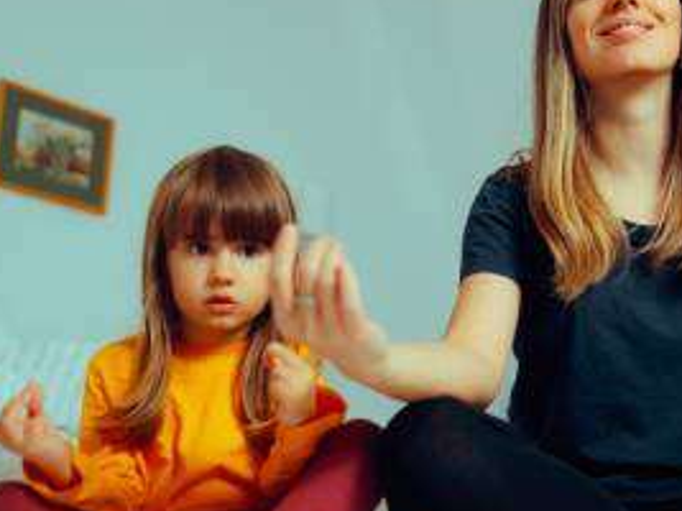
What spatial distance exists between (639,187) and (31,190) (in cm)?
151

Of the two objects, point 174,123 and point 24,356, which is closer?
point 24,356

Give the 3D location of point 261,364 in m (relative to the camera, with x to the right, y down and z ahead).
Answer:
(-0.09, 0.13, 1.22)

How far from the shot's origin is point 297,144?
2862 millimetres

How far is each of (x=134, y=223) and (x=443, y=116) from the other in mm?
1094

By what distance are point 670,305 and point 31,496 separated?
0.67 metres

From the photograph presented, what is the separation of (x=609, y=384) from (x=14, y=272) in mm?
1575

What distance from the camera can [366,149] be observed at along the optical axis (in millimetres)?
3054

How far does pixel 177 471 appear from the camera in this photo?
116 cm

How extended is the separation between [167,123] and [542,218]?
64.0 inches

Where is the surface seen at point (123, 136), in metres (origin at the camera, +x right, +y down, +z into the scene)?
(-0.50, -0.28, 2.46)

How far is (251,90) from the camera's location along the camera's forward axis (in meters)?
2.76

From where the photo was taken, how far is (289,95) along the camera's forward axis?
2857 mm

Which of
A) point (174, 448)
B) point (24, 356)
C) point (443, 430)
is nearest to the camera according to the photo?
point (443, 430)

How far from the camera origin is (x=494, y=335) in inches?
40.4

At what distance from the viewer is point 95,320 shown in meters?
2.39

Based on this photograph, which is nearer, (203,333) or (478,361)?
(478,361)

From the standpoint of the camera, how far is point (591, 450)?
38.2 inches

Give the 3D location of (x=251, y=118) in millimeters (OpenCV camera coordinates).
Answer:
(-232, -366, 2744)

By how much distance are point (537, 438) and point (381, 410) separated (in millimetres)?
1848

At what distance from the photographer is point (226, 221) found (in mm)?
1205

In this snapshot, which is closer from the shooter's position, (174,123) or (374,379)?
(374,379)

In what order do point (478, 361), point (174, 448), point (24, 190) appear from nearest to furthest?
point (478, 361), point (174, 448), point (24, 190)
